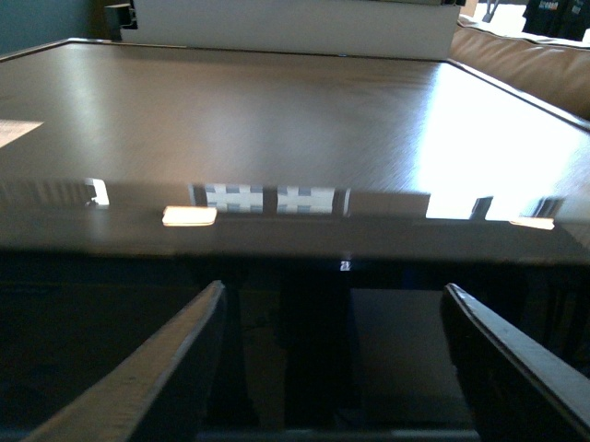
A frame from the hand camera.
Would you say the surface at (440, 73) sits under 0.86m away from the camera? yep
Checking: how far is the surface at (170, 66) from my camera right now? It's roughly 0.503m from the lens.
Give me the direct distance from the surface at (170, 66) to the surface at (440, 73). Roughly 0.391m in a straight line.
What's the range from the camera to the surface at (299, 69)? Maybe 0.523m.
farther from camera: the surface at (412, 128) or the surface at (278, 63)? The surface at (278, 63) is further.
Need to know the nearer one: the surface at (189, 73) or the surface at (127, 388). The surface at (127, 388), I think.
